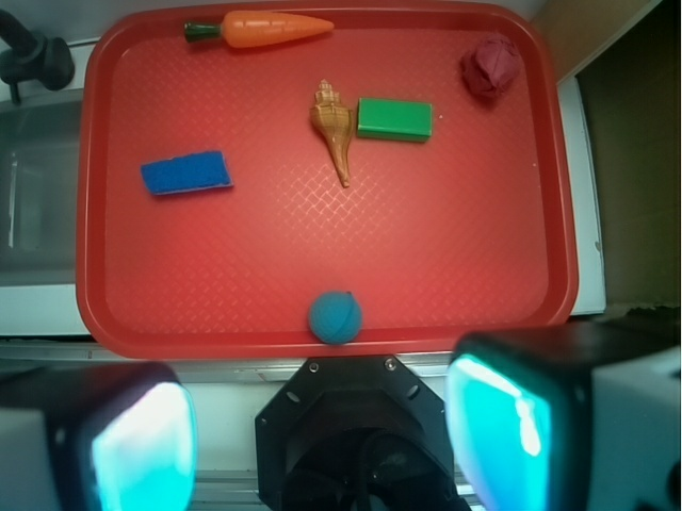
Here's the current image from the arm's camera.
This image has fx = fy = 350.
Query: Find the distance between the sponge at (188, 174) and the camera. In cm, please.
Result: 27.0 centimeters.
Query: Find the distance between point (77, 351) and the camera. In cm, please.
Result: 28.3 centimeters.
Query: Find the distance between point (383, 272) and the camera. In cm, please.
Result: 28.6 centimeters.
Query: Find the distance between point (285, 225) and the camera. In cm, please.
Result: 28.8 centimeters.
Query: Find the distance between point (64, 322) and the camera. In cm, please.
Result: 28.3 centimeters.
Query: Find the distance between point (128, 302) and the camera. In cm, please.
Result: 28.2 centimeters.
